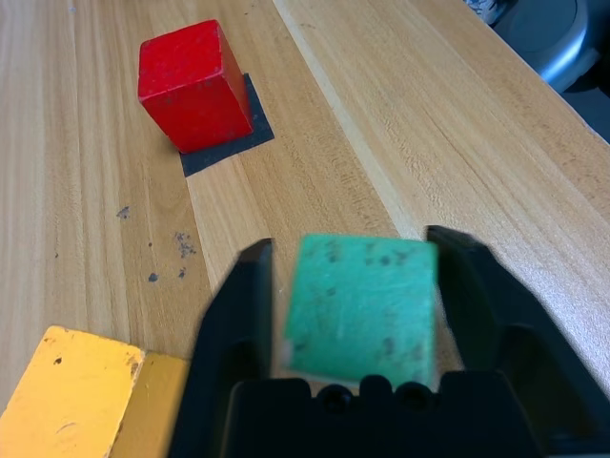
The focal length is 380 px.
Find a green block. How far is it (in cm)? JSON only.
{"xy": [363, 303], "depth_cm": 9.9}
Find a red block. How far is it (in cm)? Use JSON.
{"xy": [193, 83], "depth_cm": 15.7}
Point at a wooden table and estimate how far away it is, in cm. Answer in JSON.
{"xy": [429, 124], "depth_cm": 16.9}
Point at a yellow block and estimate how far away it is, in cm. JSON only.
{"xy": [71, 392], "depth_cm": 10.7}
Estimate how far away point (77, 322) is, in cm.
16.2
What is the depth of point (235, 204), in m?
0.174
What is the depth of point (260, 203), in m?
0.171
